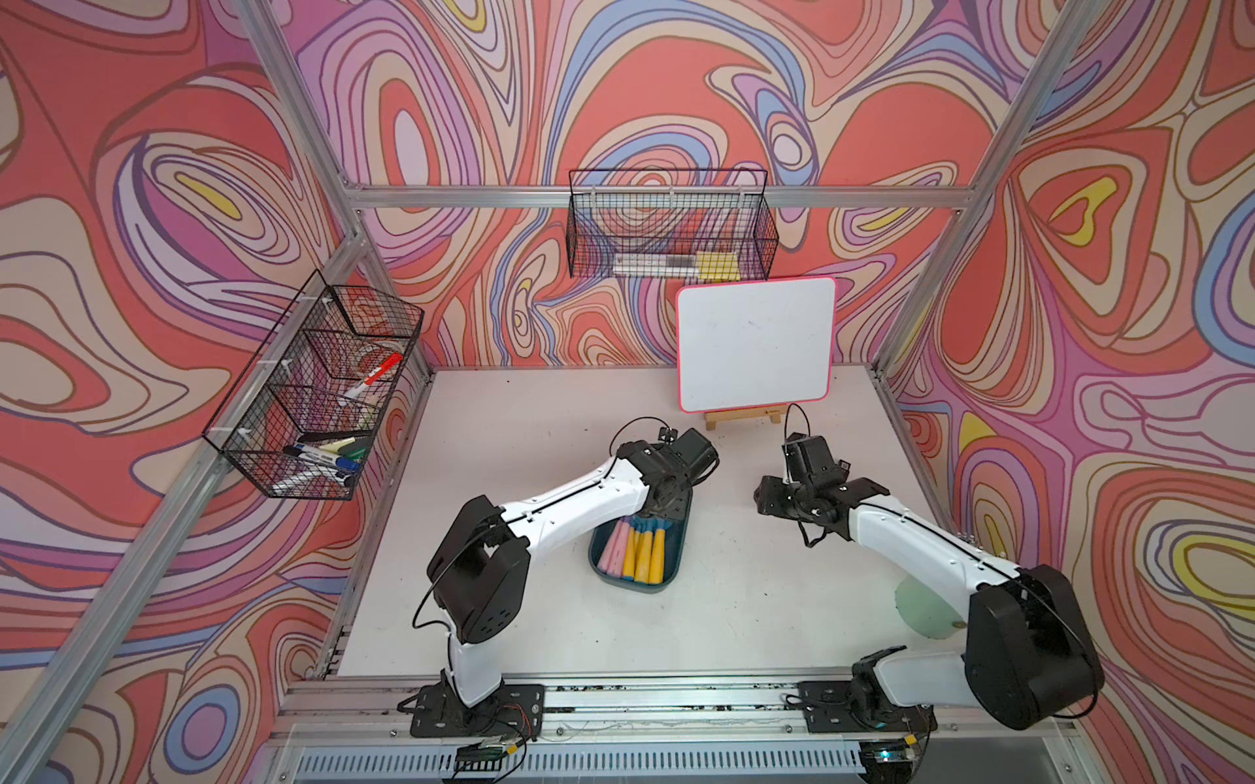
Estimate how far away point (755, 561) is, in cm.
91.1
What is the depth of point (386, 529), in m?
0.952
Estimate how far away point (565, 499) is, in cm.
52.6
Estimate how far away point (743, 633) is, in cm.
82.4
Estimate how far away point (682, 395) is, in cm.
106.3
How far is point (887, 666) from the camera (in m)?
0.632
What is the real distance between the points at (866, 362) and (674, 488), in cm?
89.9
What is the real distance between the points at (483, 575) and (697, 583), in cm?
52.6
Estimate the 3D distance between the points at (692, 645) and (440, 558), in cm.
50.5
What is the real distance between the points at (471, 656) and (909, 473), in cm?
93.4
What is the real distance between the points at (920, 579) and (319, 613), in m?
0.948
